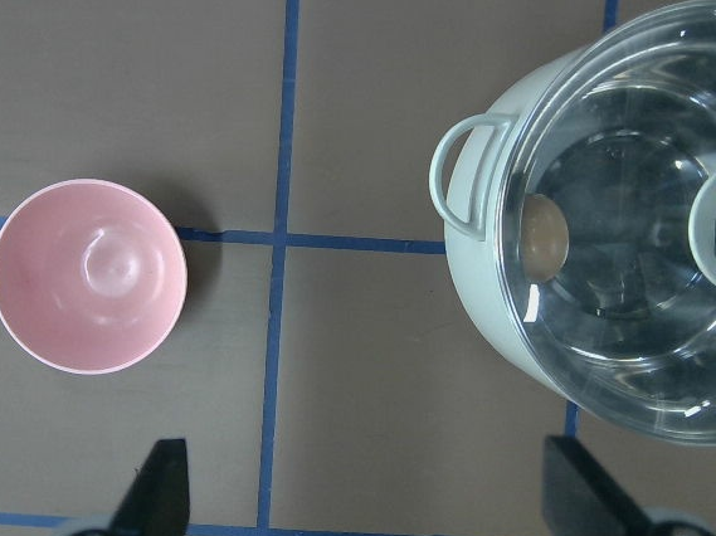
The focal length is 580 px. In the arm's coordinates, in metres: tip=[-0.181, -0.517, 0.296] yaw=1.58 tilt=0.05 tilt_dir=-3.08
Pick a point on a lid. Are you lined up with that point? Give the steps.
Lid: pixel (605, 240)
Going straight down, the gripper lands at: (334, 294)
Gap right in the picture ≈ 0.194 m
Gap up in the picture ≈ 0.042 m
Picture right, in the arm's axes = (cos(yaw), sin(yaw)) = (cos(1.58), sin(1.58)) = (-0.009, 1.000)
Picture up, in the arm's axes = (-sin(yaw), cos(yaw)) = (-1.000, -0.009)
Move = gap right × picture right + gap up × picture up = 0.194 × (-0.009, 1.000) + 0.042 × (-1.000, -0.009) = (-0.044, 0.194) m
New position = tip + move = (-0.181, -0.517) + (-0.044, 0.194) = (-0.225, -0.323) m
Length of the move = √((-0.044)² + 0.194²) = 0.199 m
Lined up (within 0.02 m)? 0.199 ≥ 0.02, so no
